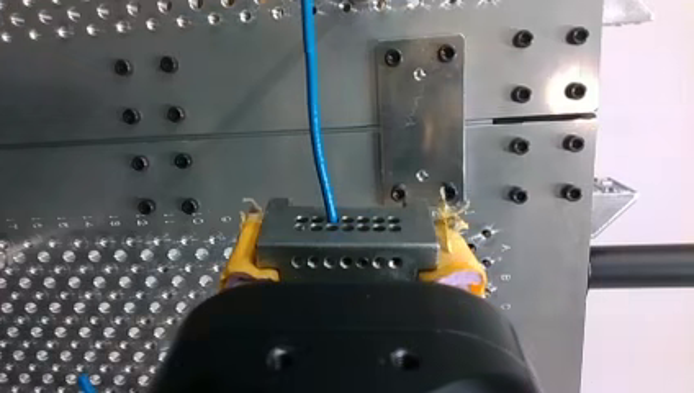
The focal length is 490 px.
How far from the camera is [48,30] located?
1.048ft

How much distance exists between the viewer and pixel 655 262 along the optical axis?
33.1 centimetres

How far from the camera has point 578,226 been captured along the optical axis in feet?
1.001

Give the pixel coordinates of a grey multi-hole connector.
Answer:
(344, 238)

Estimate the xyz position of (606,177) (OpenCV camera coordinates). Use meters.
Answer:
(0.171, -0.016, 0.322)

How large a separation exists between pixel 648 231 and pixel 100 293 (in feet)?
1.279

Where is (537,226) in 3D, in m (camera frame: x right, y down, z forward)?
(0.120, 0.016, 0.308)

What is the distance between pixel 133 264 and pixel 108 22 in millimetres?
164

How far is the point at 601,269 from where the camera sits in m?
0.336

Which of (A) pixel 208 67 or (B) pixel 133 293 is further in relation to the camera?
(B) pixel 133 293

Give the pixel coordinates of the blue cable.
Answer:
(316, 123)

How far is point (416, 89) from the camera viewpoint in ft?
0.965

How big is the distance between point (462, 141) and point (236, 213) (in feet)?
0.512

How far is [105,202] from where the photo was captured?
34.5cm

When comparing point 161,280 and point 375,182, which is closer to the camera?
point 375,182

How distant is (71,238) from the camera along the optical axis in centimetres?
35.5

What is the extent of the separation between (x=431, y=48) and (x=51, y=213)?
0.286m

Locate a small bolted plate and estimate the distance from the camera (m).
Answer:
[421,115], 0.298 m

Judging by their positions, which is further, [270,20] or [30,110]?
[30,110]

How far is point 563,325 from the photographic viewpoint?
12.66 inches
